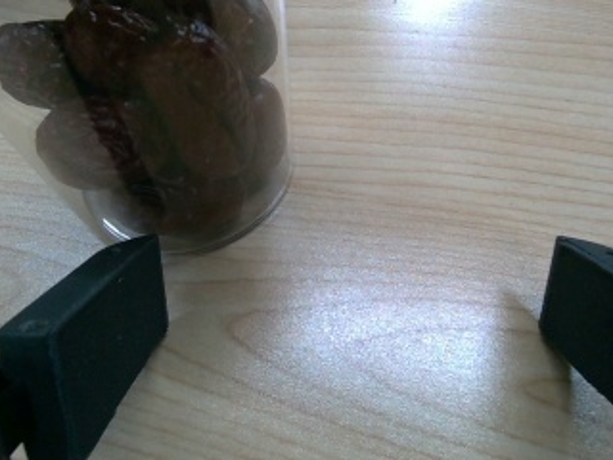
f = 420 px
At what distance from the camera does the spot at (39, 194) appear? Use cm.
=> 16.4 cm.
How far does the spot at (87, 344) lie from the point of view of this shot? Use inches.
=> 2.7 in.
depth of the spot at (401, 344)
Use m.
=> 0.129 m.
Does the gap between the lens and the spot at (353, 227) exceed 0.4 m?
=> No.
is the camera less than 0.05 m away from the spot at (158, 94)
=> No.
